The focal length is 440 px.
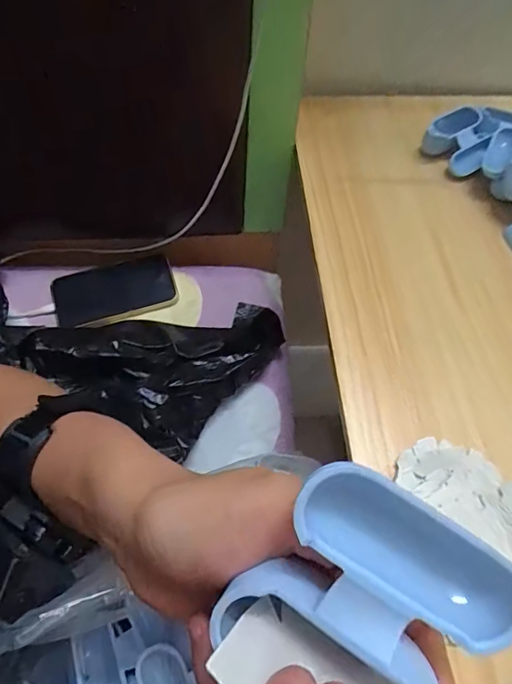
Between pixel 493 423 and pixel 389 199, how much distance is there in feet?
0.783

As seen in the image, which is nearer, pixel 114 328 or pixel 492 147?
pixel 492 147

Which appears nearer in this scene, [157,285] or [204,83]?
[204,83]

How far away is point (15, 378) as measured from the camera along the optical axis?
10.79 inches

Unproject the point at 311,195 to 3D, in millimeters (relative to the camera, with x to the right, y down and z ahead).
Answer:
(55, -145, 437)

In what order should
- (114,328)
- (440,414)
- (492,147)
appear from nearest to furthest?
(440,414) < (492,147) < (114,328)

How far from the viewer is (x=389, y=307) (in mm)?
405

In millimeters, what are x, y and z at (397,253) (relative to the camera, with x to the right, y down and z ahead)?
(138, -85, 430)

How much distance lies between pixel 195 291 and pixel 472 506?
0.380 m

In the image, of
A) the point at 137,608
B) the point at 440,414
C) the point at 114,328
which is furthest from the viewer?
the point at 114,328

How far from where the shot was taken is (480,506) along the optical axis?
286mm

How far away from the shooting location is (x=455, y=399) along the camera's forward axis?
0.372 metres

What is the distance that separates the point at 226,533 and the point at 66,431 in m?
0.119

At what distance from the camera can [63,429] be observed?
0.703ft

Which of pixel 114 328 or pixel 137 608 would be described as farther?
pixel 114 328

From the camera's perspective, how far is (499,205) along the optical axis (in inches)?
17.94

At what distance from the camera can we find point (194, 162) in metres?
0.412

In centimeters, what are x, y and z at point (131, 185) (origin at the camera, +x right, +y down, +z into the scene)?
(-11.3, -14.1, 40.1)

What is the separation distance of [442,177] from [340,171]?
11.4 centimetres

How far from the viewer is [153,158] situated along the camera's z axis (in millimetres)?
372

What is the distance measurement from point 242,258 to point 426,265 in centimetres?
25.8

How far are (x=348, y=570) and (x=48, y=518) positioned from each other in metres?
0.161

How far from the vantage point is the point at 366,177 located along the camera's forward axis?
0.461m
